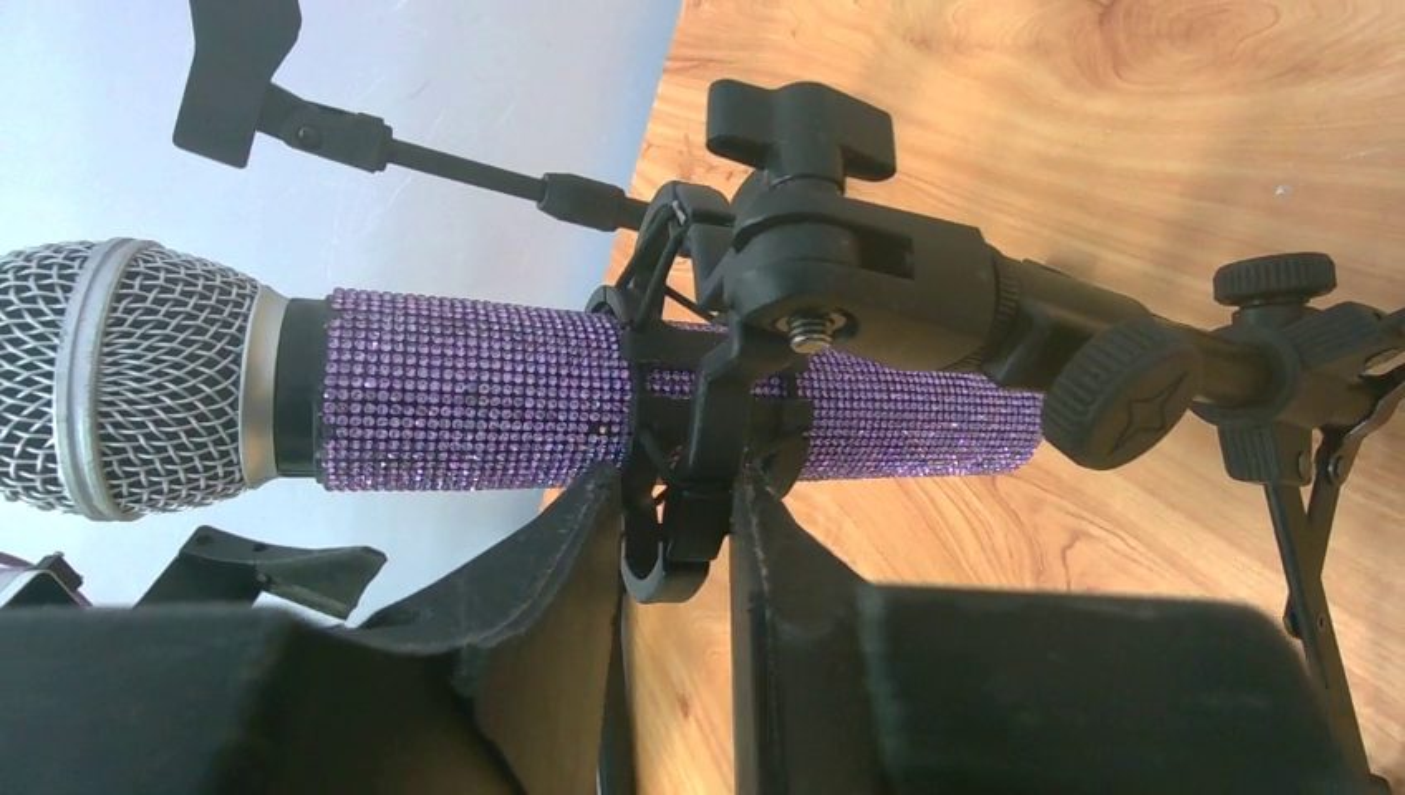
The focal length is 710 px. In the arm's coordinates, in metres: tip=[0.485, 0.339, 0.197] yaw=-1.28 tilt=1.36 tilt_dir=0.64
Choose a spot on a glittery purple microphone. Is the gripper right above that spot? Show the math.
Glittery purple microphone: pixel (193, 388)
Spot straight below the gripper: (667, 479)
Offset right in the image ≈ -0.007 m
Offset up in the image ≈ 0.008 m
Image right, in the arm's axes = (cos(yaw), sin(yaw)) = (cos(-1.28), sin(-1.28)) = (0.287, -0.958)
Image up, in the arm's axes = (-sin(yaw), cos(yaw)) = (0.958, 0.287)
Move = offset right · image right + offset up · image up = -0.007 · (0.287, -0.958) + 0.008 · (0.958, 0.287) = (0.006, 0.009) m
Target = tip + move = (0.485, 0.339) + (0.006, 0.009) = (0.491, 0.348) m
Distance to move = √(0.006² + 0.009²) = 0.011 m
Lined up (within 0.02 m)? 0.011 < 0.02, so yes
